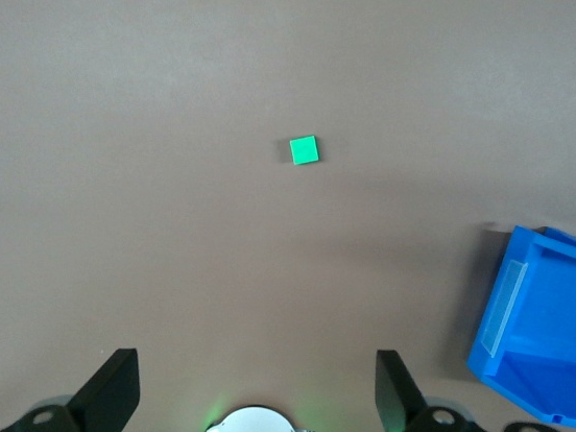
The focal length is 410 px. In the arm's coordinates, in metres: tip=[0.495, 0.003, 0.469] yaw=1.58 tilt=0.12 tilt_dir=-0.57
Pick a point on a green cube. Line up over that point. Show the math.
Green cube: at (305, 151)
Going straight down, the gripper lands at: (296, 208)
Gap right in the picture ≈ 0.015 m
Gap up in the picture ≈ 0.085 m
Picture right, in the arm's axes = (cos(yaw), sin(yaw)) = (cos(1.58), sin(1.58)) = (-0.009, 1.000)
Picture up, in the arm's axes = (-sin(yaw), cos(yaw)) = (-1.000, -0.009)
Move = gap right × picture right + gap up × picture up = 0.015 × (-0.009, 1.000) + 0.085 × (-1.000, -0.009) = (-0.085, 0.014) m
Target = tip + move = (0.495, 0.003) + (-0.085, 0.014) = (0.410, 0.017) m
Length of the move = √((-0.085)² + 0.014²) = 0.086 m
Already lined up (within 0.02 m)? 0.086 ≥ 0.02, so no
